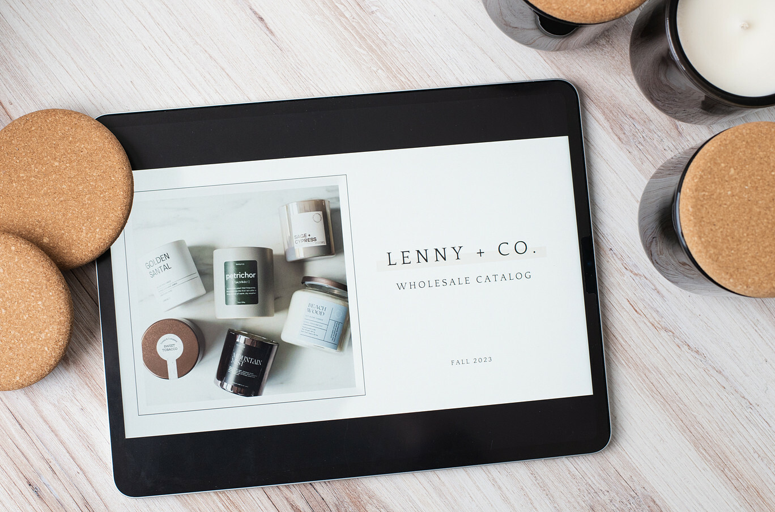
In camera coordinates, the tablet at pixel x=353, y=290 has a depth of 30.3 cm.
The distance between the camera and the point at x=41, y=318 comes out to 27.6 cm.
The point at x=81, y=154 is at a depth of 28.6 cm.
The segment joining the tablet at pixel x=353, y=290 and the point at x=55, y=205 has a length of 16.6 cm.
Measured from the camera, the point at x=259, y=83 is 30.7 cm away.
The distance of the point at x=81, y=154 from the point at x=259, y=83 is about 10.4 cm.
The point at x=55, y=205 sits 28.3 cm from the camera.
